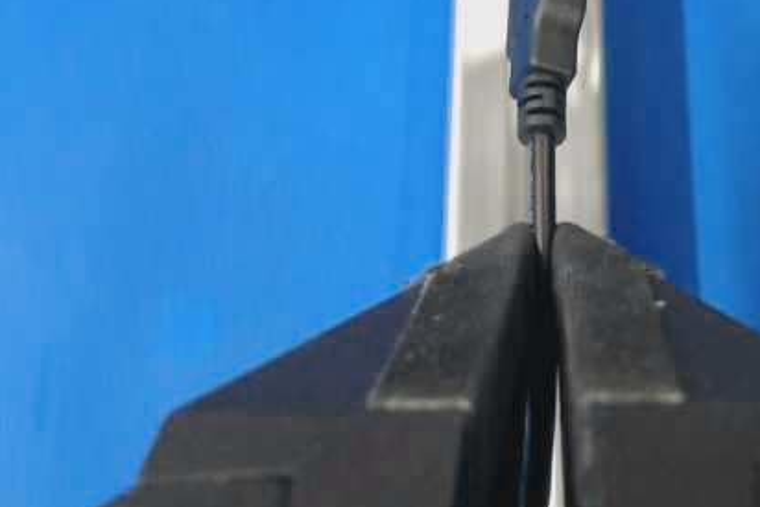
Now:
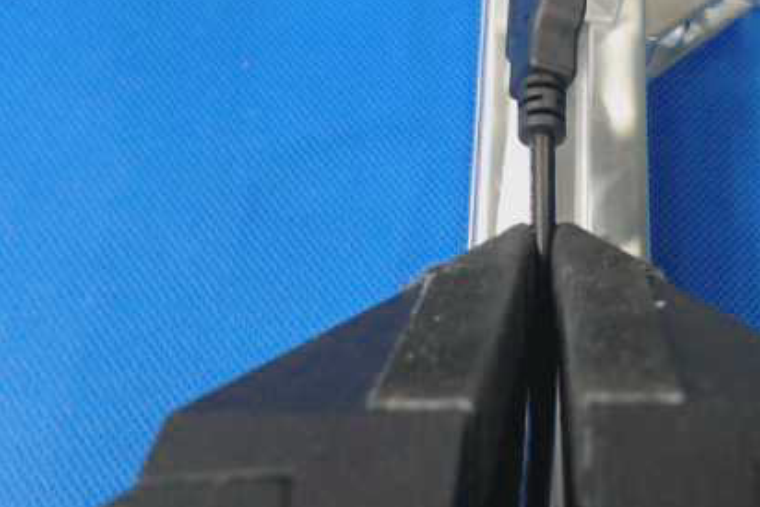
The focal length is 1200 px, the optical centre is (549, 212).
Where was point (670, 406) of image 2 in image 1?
on the gripper
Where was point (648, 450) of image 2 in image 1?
on the gripper
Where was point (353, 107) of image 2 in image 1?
out of view
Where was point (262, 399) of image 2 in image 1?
on the gripper
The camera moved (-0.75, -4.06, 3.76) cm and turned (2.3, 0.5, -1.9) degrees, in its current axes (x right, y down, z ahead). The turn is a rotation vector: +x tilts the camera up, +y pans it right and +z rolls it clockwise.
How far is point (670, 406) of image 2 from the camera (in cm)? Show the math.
Match in image 1: it moves with the camera, so can't triangulate
Depth ≈ 8.3 cm
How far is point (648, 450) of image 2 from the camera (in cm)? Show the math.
Match in image 1: it moves with the camera, so can't triangulate
Depth ≈ 7.8 cm
